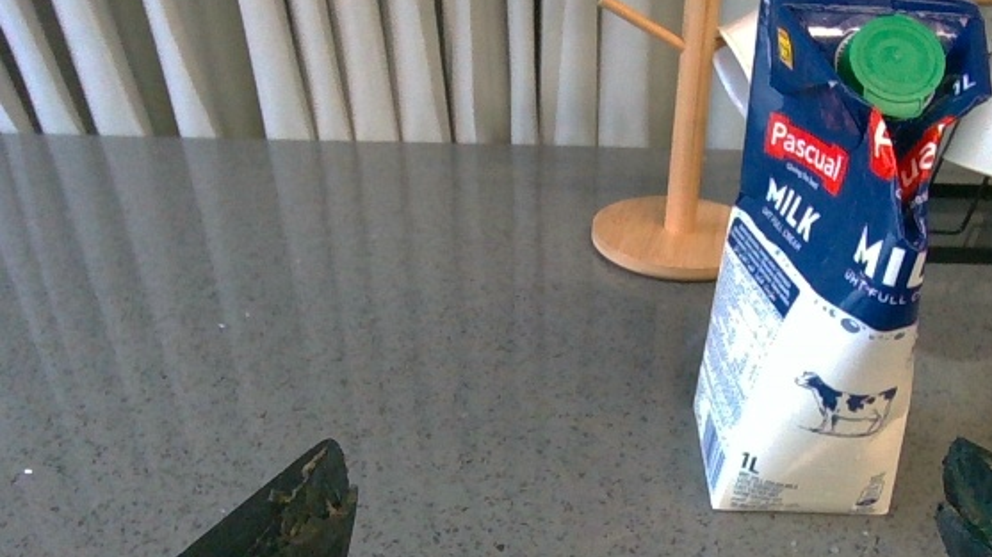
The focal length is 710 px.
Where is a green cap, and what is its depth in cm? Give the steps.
Pixel: (893, 59)
Opposite edges: (857, 33), (933, 92)
Apparent size = sqrt((933 - 857)^2 + (92 - 33)^2) = 96 px
Real size ≈ 3.0 cm
Depth = focal length * real size / apparent size = 710 * 3.0 / 96 = 22.2 cm
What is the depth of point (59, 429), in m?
0.329
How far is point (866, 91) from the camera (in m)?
0.217
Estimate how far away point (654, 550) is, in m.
0.279
